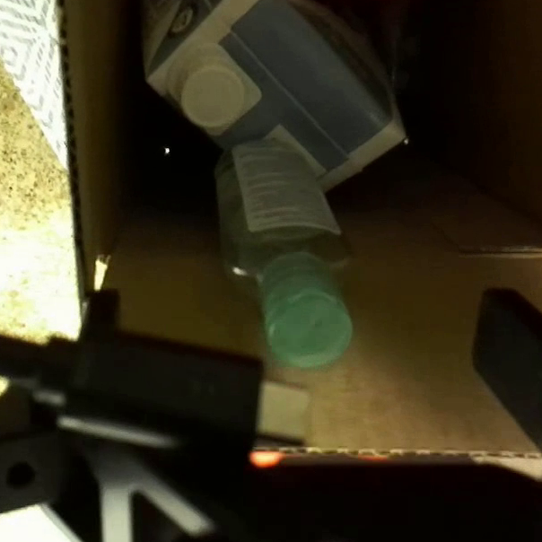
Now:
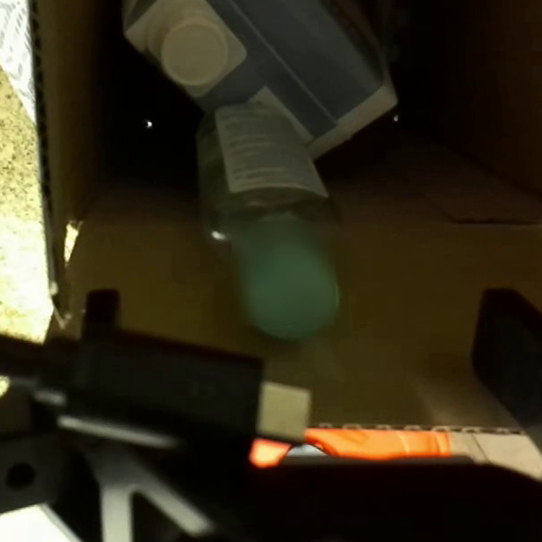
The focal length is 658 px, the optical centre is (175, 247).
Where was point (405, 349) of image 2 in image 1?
[416, 377]
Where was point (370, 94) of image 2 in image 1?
[379, 130]
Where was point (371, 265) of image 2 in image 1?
[384, 296]
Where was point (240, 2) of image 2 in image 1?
[254, 47]
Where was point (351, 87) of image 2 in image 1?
[361, 124]
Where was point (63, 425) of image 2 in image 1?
on the gripper
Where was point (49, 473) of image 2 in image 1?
on the gripper
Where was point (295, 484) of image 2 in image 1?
on the gripper
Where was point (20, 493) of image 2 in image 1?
on the gripper
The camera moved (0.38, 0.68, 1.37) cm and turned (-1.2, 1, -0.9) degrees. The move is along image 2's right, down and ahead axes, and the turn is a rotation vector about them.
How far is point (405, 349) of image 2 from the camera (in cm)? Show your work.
Same point in image 1: (416, 377)
Lens distortion: small
Without the rotation = (416, 377) rotated by (1.2, -1, 0.9) degrees = (400, 366)
Disparity in y = 366 - 349 = 17 px
Pixels from centre = 366 - 247 = 119 px
Depth = (focal length * move down - pixels from centre * move ahead) / disparity = (658 * 0.68 - 119 * 1.37) / 17 = (447.44 - 163.03) / 17 = 284.41 / 17 = 16.7 cm
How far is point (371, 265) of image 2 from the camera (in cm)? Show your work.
Same point in image 1: (384, 296)
Lens distortion: small
Without the rotation = (384, 296) rotated by (1.2, -1, 0.9) degrees = (370, 285)
Disparity in y = 285 - 265 = 20 px
Pixels from centre = 285 - 247 = 38 px
Depth = (focal length * move down - pixels from centre * move ahead) / disparity = (658 * 0.68 - 38 * 1.37) / 20 = (447.44 - 52.06) / 20 = 395.38 / 20 = 19.8 cm
